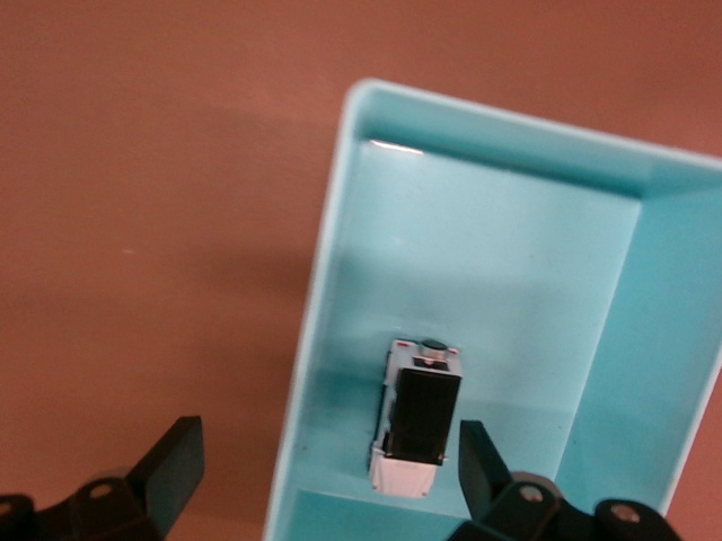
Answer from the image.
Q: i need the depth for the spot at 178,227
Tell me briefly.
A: 13.1 inches.
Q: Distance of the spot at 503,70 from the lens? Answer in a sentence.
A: Its depth is about 12.5 inches.
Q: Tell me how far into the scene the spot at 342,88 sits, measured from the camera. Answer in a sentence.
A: The depth is 12.5 inches.
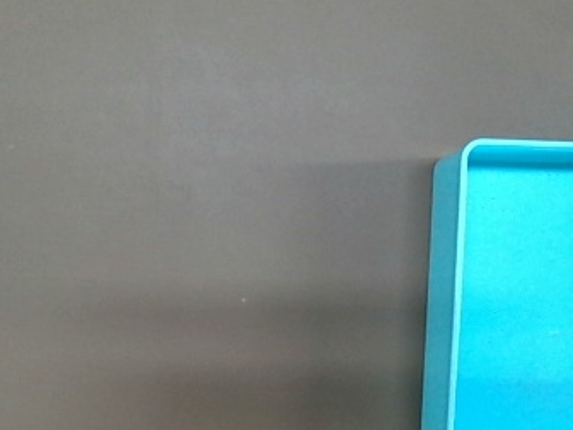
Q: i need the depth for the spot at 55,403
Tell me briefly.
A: 22.2 inches.
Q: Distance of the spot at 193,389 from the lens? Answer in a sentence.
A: Its depth is about 22.5 inches.
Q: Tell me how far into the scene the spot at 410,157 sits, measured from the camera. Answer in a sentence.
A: The depth is 22.6 inches.
